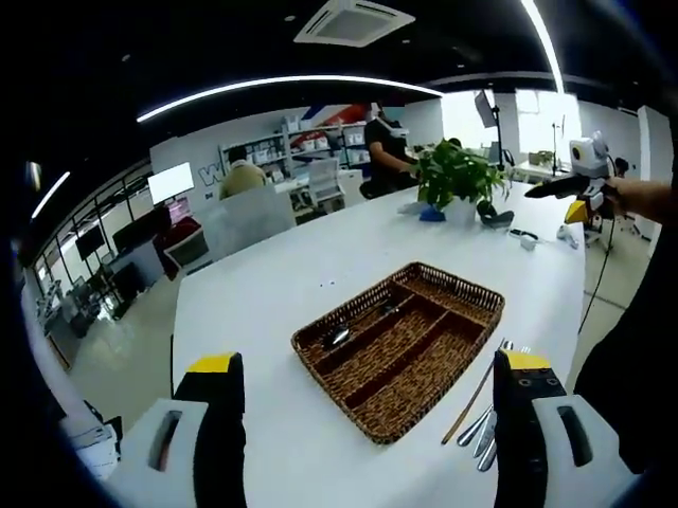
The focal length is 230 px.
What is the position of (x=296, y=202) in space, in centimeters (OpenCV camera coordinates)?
(-91.1, -82.2, 302.2)

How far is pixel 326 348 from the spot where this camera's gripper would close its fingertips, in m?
0.310

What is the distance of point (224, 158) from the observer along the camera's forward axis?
3747 millimetres

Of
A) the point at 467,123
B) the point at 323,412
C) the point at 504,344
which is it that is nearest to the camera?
the point at 323,412

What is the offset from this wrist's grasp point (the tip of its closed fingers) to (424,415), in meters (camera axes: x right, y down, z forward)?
(0.095, 0.173, 0.131)

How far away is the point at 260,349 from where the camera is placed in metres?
0.419

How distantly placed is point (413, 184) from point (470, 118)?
171.01 inches

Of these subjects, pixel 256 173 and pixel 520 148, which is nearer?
pixel 256 173

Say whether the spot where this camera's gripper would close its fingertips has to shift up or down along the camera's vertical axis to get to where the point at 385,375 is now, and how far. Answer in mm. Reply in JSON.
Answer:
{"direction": "down", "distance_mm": 128}

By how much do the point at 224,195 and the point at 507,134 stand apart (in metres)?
5.522

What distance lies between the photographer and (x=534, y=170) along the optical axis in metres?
2.264

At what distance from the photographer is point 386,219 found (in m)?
1.017

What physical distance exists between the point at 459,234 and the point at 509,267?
0.265 meters

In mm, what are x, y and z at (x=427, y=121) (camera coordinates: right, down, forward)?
(1800, -3723, 4946)

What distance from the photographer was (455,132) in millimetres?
4596

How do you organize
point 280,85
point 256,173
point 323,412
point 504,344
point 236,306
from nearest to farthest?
point 323,412 < point 504,344 < point 236,306 < point 256,173 < point 280,85

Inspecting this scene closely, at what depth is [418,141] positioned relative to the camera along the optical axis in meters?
5.411

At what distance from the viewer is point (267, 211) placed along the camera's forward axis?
110.2 centimetres

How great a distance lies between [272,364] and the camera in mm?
381

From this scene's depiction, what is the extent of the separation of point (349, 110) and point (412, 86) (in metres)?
1.761

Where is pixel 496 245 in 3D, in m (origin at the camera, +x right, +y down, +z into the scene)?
(0.462, -0.052, 0.658)

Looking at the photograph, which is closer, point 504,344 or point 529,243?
point 504,344

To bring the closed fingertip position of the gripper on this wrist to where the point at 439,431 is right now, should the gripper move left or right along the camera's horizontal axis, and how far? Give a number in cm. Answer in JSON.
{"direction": "right", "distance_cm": 11.4}

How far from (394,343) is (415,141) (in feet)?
20.832

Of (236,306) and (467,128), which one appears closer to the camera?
(236,306)

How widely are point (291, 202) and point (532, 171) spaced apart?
351.5 cm

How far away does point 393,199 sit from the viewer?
1.335 meters
